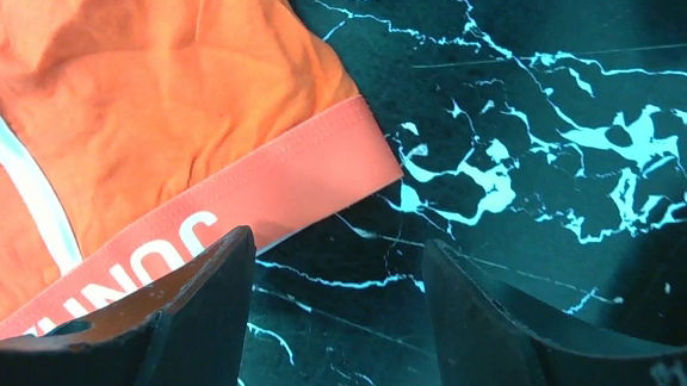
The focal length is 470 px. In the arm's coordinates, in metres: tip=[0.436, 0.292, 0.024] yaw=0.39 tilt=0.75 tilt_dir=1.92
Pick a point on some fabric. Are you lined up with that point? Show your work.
Fabric: at (125, 29)
Where the gripper would land if lowered straight down: (332, 241)
Gap right in the image ~ -0.062 m
Gap up in the image ~ 0.069 m
Image right, in the arm's axes = (cos(yaw), sin(yaw)) = (cos(0.39), sin(0.39)) = (0.925, 0.380)
Image up, in the arm's axes = (-sin(yaw), cos(yaw)) = (-0.380, 0.925)
Move = gap right * image right + gap up * image up = -0.062 * (0.925, 0.380) + 0.069 * (-0.380, 0.925) = (-0.084, 0.040) m
New position = tip + move = (0.436, 0.292) + (-0.084, 0.040) = (0.352, 0.332) m
Length of the move = sqrt((-0.084)**2 + 0.040**2) = 0.093 m
Lined up (within 0.02 m)? 0.093 >= 0.02, so no
